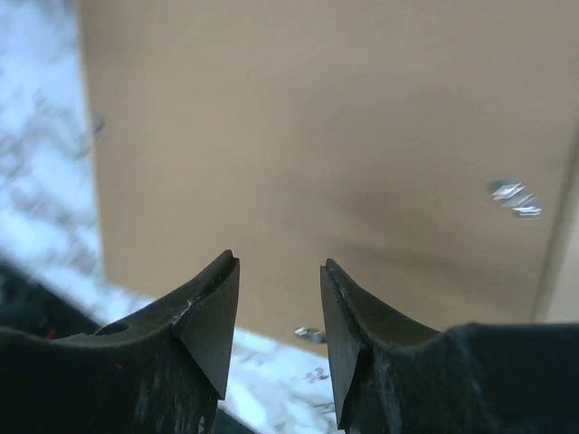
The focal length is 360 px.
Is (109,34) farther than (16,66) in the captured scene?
No

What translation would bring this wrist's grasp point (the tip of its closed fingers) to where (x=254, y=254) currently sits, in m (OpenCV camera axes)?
(-0.020, 0.004, 0.093)

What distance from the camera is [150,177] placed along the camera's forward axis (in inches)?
10.82

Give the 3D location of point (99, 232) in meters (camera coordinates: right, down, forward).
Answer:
(-0.178, 0.012, 0.326)

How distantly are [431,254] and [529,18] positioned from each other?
11.2 cm

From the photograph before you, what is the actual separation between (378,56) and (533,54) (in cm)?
6.6

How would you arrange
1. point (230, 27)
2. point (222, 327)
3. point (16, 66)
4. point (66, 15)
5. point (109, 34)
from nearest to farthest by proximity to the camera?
point (222, 327) < point (230, 27) < point (109, 34) < point (66, 15) < point (16, 66)

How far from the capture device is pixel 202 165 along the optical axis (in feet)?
0.81

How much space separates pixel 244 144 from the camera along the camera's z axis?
0.23 m

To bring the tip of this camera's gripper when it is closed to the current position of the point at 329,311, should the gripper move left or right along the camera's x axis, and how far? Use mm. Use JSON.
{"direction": "right", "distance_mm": 18}

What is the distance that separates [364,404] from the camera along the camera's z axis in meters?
0.06

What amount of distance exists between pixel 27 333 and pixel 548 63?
0.53 meters

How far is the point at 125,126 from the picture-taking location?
10.86 inches

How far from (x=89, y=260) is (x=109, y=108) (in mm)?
170

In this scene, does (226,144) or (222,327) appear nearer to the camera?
(222,327)

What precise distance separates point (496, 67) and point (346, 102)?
7.0cm

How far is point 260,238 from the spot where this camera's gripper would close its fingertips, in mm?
89

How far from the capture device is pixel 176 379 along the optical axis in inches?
2.92

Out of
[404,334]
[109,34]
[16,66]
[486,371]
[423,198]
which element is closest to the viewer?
[486,371]

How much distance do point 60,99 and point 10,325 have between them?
0.863ft

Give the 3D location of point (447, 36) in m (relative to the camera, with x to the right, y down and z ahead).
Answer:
(0.071, -0.083, 0.160)

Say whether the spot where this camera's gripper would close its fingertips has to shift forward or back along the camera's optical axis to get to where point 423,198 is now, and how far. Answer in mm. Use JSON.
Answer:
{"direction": "forward", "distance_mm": 31}

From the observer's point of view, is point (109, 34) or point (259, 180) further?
point (109, 34)

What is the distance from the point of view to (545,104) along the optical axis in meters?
0.15

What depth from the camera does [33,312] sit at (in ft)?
1.35

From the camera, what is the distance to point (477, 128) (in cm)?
16.2

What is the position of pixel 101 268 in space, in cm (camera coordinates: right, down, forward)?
(-19.4, 4.9, 35.8)
